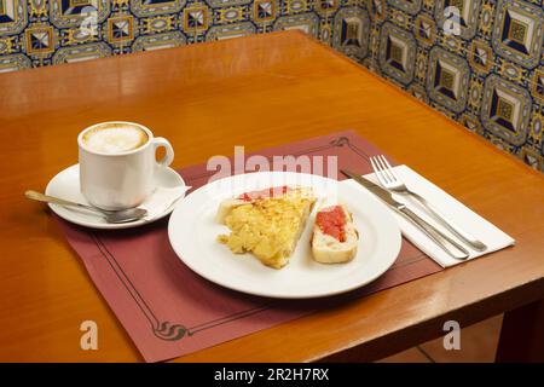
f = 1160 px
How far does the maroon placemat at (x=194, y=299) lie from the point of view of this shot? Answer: 1.17 m.
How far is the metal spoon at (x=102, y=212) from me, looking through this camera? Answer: 1.29 m.
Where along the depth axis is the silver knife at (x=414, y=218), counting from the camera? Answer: 1.29 m.
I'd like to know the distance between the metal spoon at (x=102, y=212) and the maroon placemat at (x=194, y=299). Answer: 0.18 m.
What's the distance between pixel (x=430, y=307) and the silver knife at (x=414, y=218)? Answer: 0.15 m.
